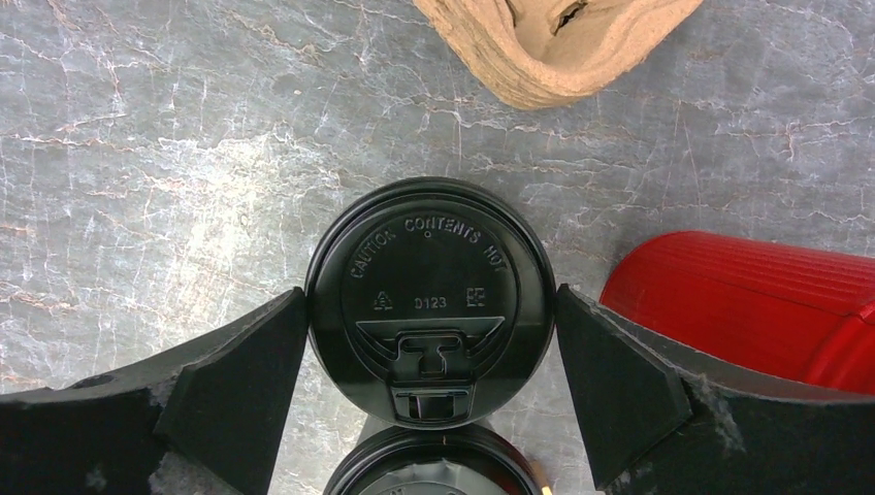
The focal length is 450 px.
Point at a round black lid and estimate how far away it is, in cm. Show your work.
Location: (429, 277)
Edges: (430, 178), (430, 428)
Span in pixels = 428 - 178 = 250 px
Actual span ≈ 8.6 cm
Depth = focal length × actual span / span in pixels = 450 × 8.6 / 250 = 15.5 cm
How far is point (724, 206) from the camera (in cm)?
25.8
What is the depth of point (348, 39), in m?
0.234
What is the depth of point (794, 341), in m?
0.139
